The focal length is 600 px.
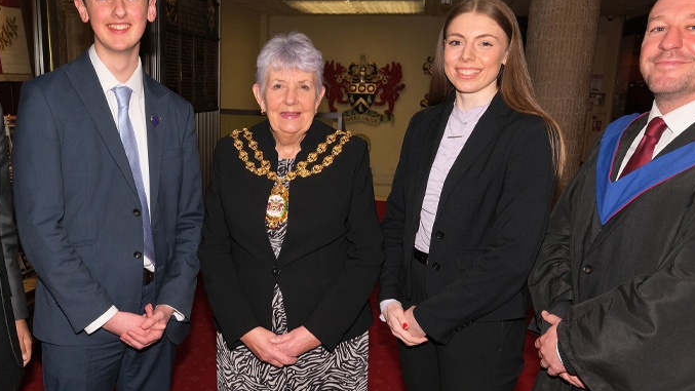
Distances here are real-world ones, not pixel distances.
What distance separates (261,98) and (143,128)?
420 millimetres

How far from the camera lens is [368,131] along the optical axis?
44.4 feet

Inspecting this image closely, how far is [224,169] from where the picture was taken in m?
2.10

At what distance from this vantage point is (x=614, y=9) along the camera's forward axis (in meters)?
12.6

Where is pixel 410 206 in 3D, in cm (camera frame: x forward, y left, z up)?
(210, -21, -4)

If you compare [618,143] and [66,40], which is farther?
[66,40]

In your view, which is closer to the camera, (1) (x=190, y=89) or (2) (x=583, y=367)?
(2) (x=583, y=367)

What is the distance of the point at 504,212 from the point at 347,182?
1.75ft

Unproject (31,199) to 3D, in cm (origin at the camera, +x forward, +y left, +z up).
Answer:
(173, 95, -1)

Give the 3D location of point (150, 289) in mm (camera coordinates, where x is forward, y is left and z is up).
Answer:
(1981, 676, -324)

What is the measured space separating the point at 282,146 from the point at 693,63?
125 centimetres

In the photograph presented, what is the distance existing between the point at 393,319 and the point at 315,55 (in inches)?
36.9

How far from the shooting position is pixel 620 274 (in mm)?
1716

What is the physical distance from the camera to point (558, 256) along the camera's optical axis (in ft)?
6.46

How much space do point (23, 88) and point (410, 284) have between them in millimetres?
1417

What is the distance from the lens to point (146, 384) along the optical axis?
6.74ft

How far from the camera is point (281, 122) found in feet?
6.68

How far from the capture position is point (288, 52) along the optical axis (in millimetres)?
2004

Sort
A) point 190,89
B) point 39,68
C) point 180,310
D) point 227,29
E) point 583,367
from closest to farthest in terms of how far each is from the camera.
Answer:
point 583,367, point 180,310, point 39,68, point 190,89, point 227,29

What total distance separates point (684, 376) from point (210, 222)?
1503mm

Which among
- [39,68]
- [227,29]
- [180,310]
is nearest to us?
[180,310]
